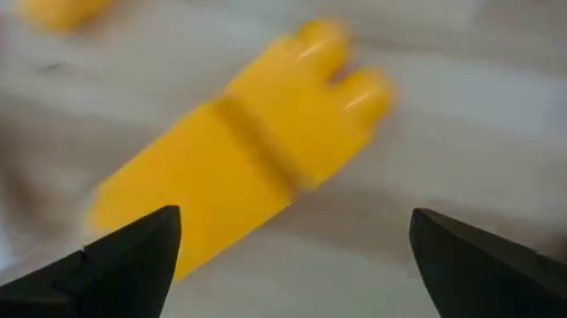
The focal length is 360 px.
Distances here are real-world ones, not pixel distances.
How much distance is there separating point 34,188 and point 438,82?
240 mm

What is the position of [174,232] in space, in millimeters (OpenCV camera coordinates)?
(-30, 20, 99)

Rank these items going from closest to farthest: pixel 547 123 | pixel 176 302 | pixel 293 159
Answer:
pixel 293 159
pixel 547 123
pixel 176 302

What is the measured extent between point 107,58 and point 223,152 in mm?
92

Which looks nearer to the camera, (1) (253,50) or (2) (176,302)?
(1) (253,50)

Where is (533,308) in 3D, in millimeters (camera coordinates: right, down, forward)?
(45, 27, 67)

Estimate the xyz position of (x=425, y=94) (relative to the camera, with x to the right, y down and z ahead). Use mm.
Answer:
(73, -34, 193)

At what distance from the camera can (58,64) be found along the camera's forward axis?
201 mm

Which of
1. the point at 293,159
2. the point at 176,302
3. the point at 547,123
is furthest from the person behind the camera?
the point at 176,302

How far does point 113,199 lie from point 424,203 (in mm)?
163

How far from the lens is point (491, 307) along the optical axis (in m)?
0.08

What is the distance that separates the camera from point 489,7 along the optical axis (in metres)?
0.18

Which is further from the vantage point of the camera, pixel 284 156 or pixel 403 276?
pixel 403 276

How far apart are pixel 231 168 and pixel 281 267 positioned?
0.242 feet

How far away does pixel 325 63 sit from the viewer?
0.554 ft

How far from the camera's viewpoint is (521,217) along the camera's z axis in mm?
200

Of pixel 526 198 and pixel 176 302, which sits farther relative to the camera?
pixel 176 302

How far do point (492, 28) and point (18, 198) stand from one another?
283 millimetres

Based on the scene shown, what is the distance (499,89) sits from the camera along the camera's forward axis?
0.19m

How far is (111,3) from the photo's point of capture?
19.4 centimetres

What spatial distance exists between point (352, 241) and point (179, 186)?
100 millimetres

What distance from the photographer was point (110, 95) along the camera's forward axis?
20.2 cm

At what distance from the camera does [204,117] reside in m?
0.17
